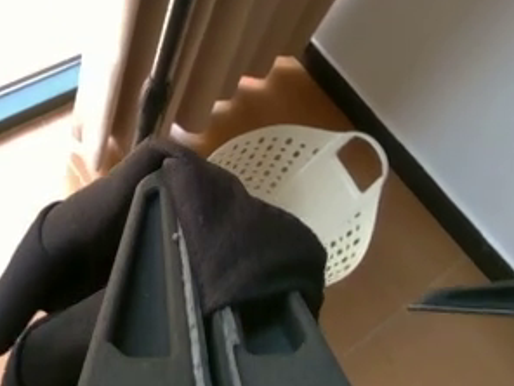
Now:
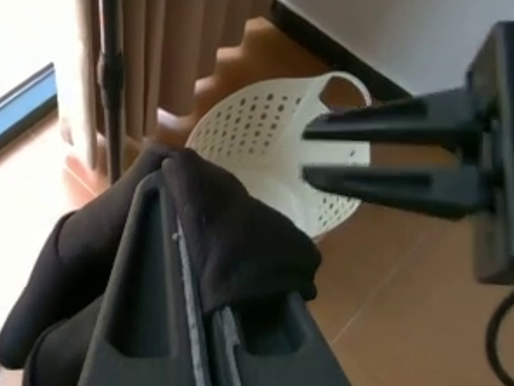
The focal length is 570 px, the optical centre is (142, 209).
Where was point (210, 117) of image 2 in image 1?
[227, 148]
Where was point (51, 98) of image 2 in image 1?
[70, 90]
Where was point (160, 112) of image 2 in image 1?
[174, 126]
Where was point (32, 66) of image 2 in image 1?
[61, 55]
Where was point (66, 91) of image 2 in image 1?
[90, 91]
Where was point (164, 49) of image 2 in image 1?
[193, 70]
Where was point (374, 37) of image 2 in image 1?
[398, 102]
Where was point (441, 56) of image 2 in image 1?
[460, 136]
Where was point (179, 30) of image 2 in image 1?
[214, 55]
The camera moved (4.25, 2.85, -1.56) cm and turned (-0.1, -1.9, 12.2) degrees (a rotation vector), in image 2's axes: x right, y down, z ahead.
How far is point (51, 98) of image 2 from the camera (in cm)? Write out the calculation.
Match in image 1: (70, 90)
Lens distortion: small
With the camera's turn undone = (70, 90) rotated by (0.1, 1.9, -12.2) degrees = (65, 105)
Parallax in x = 65 - 51 = 14 px
Pixels from centre = 65 - 142 = -77 px
Depth = (focal length · move right - pixels from centre · move ahead) / parallax = (570 · 4.25 - (-77) · (-1.56)) / 14 = (2422.5 - 120.12) / 14 = 2302.38 / 14 = 164.5 cm
